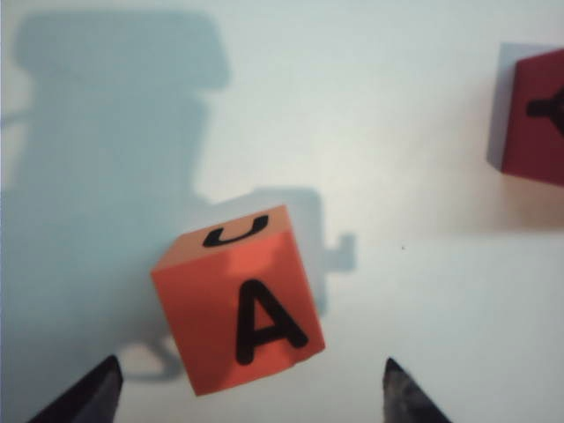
- Planning a pinch grasp on the orange block: how wide is it? Don't use digits.
- five centimetres
- camera to the orange block distance pls
Don't use digits.
- fourteen centimetres
